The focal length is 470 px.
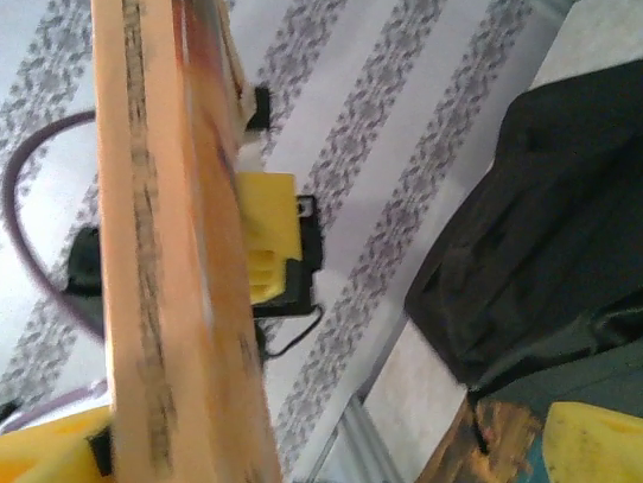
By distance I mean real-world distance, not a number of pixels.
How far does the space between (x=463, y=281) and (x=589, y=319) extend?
7.84 inches

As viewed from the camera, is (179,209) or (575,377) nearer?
(179,209)

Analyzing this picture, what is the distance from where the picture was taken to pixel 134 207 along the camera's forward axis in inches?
3.42

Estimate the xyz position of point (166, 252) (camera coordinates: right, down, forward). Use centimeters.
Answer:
(-2.8, 0.2, 8.5)

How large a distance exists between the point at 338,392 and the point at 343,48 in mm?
552

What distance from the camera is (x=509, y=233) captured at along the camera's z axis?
38.5 cm

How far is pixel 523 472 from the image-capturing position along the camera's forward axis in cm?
39.1

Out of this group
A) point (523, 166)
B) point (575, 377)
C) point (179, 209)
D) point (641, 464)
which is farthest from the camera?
point (523, 166)

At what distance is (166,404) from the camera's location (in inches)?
3.13

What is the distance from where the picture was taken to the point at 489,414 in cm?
46.1

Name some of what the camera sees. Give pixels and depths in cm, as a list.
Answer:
- bag (606,198): 32.9 cm
- book (166,256): 8.5 cm

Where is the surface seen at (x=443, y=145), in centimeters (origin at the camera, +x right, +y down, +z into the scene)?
(19.7, -15.6, 75.0)

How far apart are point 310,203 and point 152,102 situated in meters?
0.158

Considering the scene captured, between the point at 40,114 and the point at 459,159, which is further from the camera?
the point at 459,159

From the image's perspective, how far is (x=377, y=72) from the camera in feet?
2.343

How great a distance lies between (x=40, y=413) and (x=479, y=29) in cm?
75.7

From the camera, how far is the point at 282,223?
0.177 meters

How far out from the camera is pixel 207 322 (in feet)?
0.274
